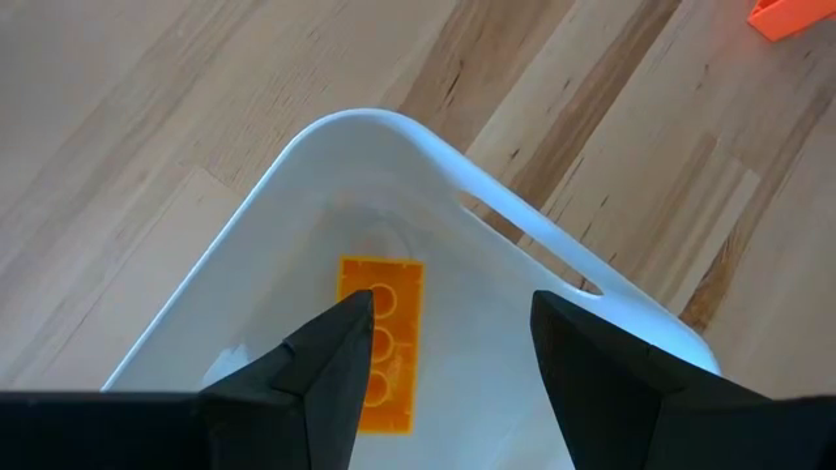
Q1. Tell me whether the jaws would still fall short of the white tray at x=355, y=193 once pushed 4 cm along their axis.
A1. Yes

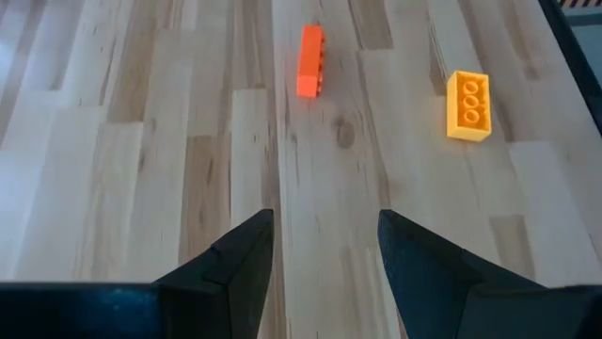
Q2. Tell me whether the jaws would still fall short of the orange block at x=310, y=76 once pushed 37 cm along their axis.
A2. No

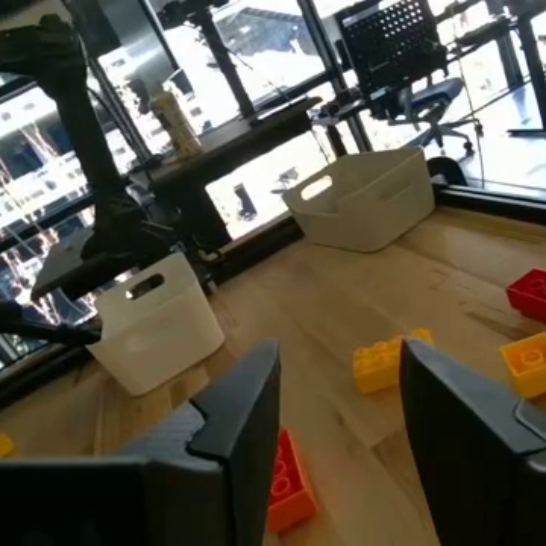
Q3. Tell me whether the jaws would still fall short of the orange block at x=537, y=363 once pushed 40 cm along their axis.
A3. No

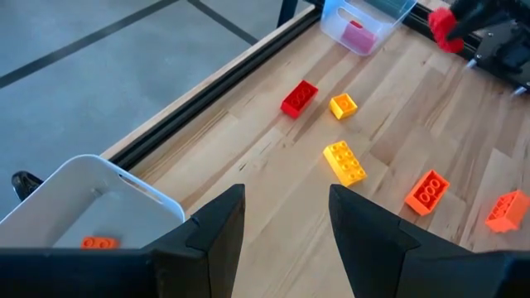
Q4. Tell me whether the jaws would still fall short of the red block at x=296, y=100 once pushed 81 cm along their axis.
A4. No

